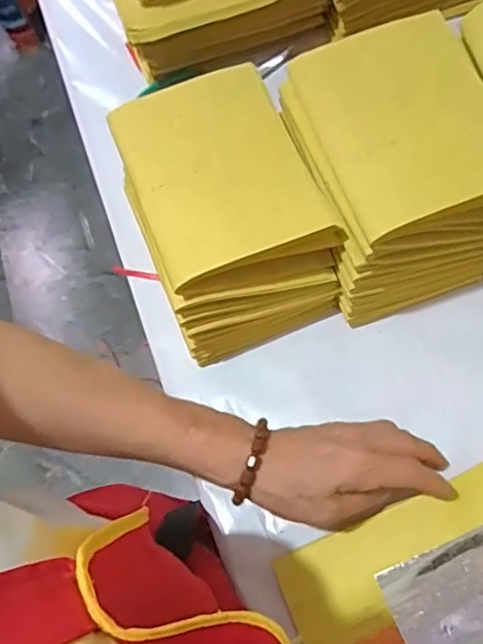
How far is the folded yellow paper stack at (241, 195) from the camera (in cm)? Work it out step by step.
Opposite edges: (184, 82), (285, 335)
True span ≈ 19.9 cm
Span in the image = √((285 − 184)² + (335 − 82)²) = 272 px
Focal length ≈ 600 px
Depth = focal length × true span ÷ span in the image = 600 × 19.9 ÷ 272 = 43.9 cm
